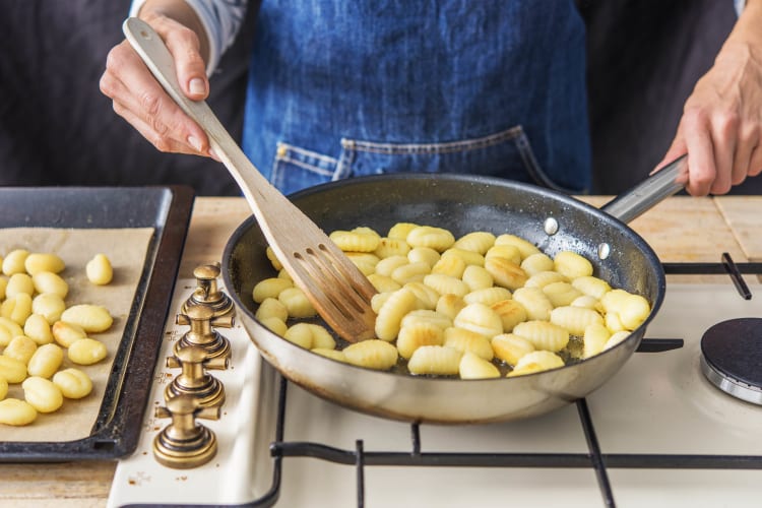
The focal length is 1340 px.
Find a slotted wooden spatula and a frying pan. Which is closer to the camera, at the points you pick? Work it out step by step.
Slotted wooden spatula: pixel (274, 209), depth ≈ 84.4 cm
Frying pan: pixel (462, 215), depth ≈ 94.4 cm
Depths: 84.4 < 94.4
Closer to the camera: slotted wooden spatula
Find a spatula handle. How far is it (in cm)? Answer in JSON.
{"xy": [197, 111], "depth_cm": 86.9}
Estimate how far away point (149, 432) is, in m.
0.778
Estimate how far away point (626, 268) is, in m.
0.871
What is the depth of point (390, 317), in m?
0.805
